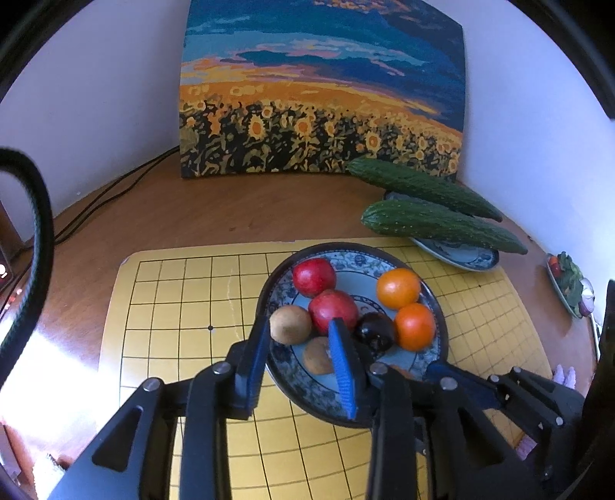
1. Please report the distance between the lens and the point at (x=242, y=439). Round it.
~11 cm.
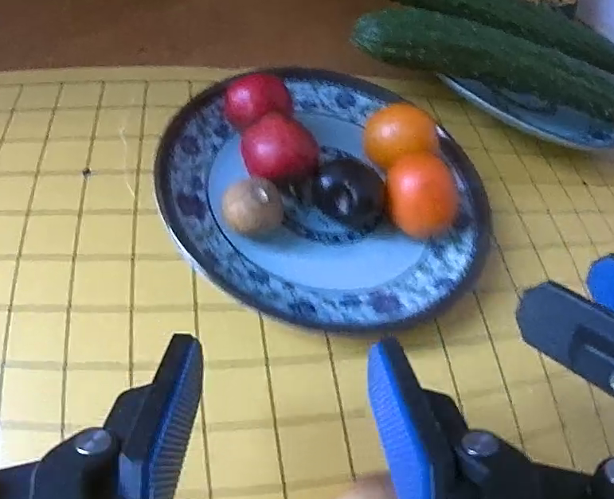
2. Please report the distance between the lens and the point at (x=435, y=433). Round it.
~8 cm.
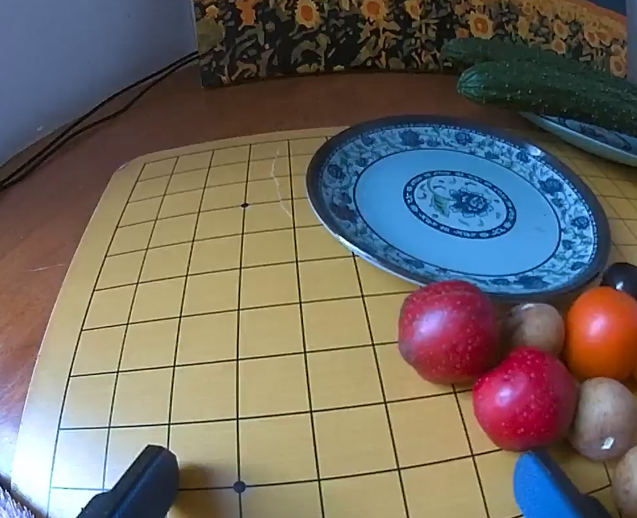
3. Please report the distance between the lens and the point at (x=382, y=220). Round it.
~18 cm.
